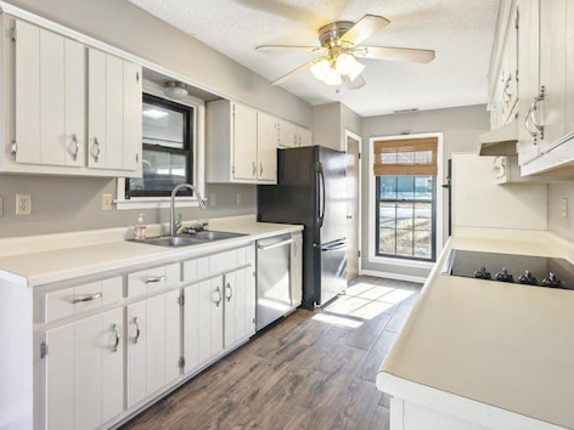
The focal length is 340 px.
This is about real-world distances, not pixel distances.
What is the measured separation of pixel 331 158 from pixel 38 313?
129 inches

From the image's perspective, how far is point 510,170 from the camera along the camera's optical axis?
2.45 meters

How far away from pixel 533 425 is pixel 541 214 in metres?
2.89

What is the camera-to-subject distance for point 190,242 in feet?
8.49

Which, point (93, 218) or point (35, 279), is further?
point (93, 218)

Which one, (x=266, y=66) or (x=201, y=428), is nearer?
(x=201, y=428)

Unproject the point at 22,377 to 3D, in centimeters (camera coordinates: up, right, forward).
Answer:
(-71, -116, 136)

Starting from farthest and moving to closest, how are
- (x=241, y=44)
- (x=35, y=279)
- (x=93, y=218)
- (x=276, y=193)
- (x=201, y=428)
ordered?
(x=276, y=193) > (x=241, y=44) > (x=93, y=218) > (x=201, y=428) > (x=35, y=279)

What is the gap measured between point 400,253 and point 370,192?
1.06 metres

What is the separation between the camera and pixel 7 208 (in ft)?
5.67

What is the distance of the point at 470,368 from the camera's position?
2.44ft

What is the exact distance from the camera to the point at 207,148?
10.8 feet

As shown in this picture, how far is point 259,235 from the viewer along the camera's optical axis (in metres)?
2.98

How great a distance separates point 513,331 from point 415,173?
469 centimetres

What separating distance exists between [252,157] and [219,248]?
134 cm

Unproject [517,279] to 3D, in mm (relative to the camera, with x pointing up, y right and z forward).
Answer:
(-285, 980, 1601)

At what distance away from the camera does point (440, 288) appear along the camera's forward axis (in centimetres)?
142

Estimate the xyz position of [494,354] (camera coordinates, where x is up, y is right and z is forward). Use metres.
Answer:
(-0.31, 0.46, 0.82)

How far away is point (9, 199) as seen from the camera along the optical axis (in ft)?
5.69

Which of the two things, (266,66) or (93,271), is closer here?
(93,271)

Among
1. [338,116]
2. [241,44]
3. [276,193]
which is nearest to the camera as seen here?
[241,44]

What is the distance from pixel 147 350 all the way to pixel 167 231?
3.72 feet

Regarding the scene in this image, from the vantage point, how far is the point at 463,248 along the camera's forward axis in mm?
2518
